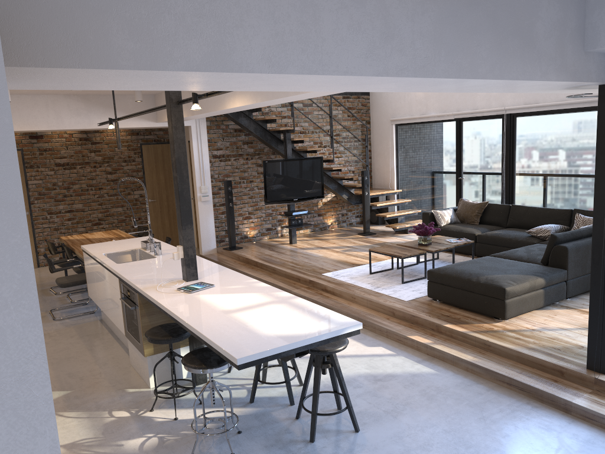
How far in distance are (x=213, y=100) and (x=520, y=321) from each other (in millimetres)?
4380

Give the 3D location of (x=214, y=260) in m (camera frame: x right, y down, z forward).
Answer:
(-1.50, 0.43, 8.87)

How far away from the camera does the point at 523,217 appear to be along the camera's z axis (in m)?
7.63

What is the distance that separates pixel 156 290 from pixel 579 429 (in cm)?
315

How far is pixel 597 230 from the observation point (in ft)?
12.2

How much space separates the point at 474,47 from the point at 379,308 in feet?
11.5

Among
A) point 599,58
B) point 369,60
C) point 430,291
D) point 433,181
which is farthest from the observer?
point 433,181

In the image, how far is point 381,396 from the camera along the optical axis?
4.07m

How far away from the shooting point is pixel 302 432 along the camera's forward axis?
3630 mm

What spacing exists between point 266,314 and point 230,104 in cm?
358

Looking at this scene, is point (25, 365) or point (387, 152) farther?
point (387, 152)

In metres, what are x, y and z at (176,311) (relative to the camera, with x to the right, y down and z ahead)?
(-0.84, 0.51, 3.50)

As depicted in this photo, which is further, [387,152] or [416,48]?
[387,152]

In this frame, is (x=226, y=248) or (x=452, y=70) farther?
(x=226, y=248)

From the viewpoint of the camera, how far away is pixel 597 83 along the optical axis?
343cm

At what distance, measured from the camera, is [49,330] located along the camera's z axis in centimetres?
603

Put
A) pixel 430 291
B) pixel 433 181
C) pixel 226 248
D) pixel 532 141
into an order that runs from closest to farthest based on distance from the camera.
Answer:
pixel 430 291, pixel 532 141, pixel 226 248, pixel 433 181

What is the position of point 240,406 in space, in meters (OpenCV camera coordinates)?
(-0.48, 1.32, 4.04)

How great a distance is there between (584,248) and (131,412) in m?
4.71

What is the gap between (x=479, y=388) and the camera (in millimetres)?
4115

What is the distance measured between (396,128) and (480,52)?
785 centimetres

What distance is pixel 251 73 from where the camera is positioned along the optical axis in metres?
2.06

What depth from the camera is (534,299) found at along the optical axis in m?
5.13
